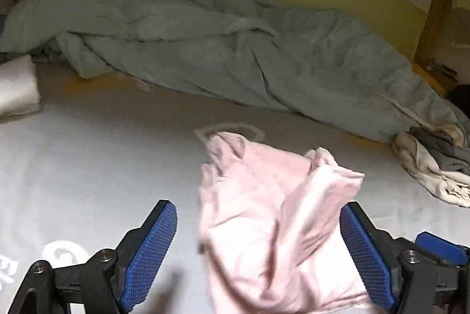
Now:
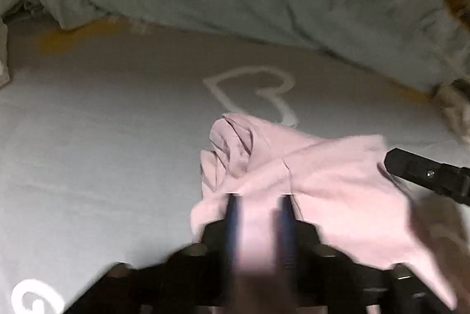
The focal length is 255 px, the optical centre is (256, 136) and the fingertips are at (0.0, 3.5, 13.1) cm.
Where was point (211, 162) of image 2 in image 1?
[207, 171]
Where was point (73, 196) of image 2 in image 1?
[102, 193]
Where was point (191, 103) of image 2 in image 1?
[188, 145]
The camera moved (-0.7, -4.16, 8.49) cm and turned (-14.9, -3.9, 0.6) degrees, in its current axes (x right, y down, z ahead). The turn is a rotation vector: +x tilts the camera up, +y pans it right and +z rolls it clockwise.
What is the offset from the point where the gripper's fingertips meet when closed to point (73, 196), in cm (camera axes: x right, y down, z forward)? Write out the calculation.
In image 1: (102, 193)
Lens distortion: large, but it has little effect on this depth
With the camera's turn undone = (102, 193) rotated by (14.9, 3.9, -0.6) degrees = (128, 126)
Parallax in y = 126 - 196 = -70 px
Pixels from centre = 126 - 136 = -10 px
Depth = (focal length × move down - pixels from centre × move ahead) / parallax = (255 × (-4.16) - (-10) × 8.49) / (-70) = (-1060.8 - (-84.9)) / (-70) = -975.9 / (-70) = 13.9 cm
Right of the camera ≈ -12.6 cm
Down from the camera ≈ 4.2 cm
From the fingertips = (right, down, depth) - fingertips = (-12.6, 4.2, 13.9) - (0.0, 3.5, 13.1) = (-12.6, 0.7, 0.8) cm
Would closing now pinch that exact spot? no
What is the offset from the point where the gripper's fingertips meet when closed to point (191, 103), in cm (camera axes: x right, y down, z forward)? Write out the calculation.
In image 1: (188, 145)
Lens distortion: small
With the camera's turn undone = (188, 145) rotated by (14.9, 3.9, -0.6) degrees = (205, 79)
Parallax in y = 79 - 103 = -24 px
Pixels from centre = 79 - 136 = -57 px
Depth = (focal length × move down - pixels from centre × move ahead) / parallax = (255 × (-4.16) - (-57) × 8.49) / (-24) = (-1060.8 - (-483.93)) / (-24) = -576.87 / (-24) = 24.0 cm
Right of the camera = (x - centre x) × depth / focal length = (191 - 256) × 24.0 / 255 = -6.1 cm
Down from the camera = (y - centre y) × depth / focal length = (103 - 136) × 24.0 / 255 = -3.1 cm
From the fingertips = (right, down, depth) - fingertips = (-6.1, -3.1, 24.0) - (0.0, 3.5, 13.1) = (-6.1, -6.6, 10.9) cm
Would closing now pinch that exact spot? no
